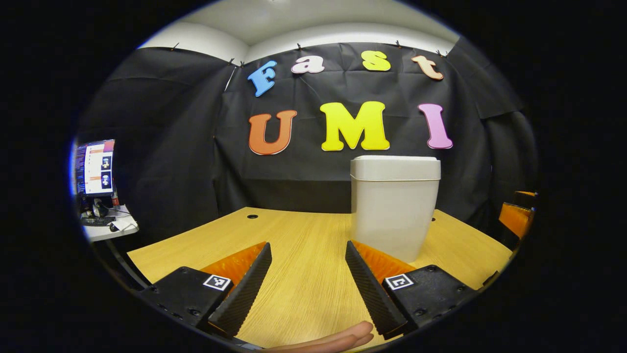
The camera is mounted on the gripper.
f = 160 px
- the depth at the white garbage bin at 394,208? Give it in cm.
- about 27.3 cm
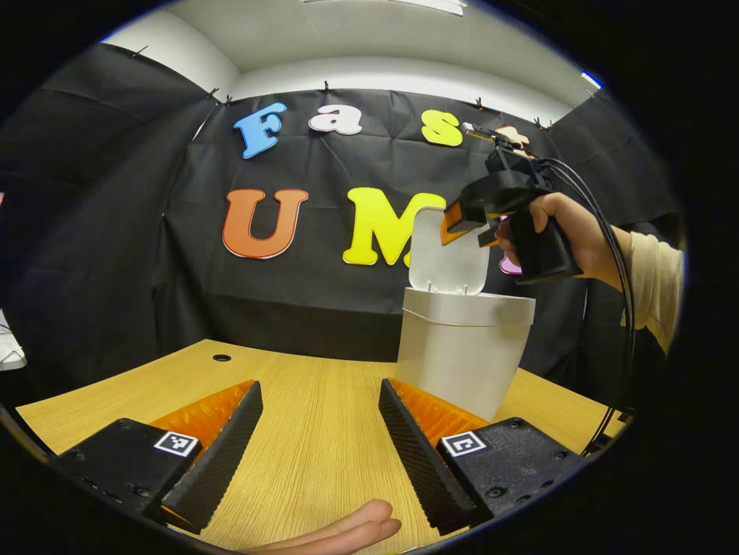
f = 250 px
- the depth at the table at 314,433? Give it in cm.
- about 32.8 cm
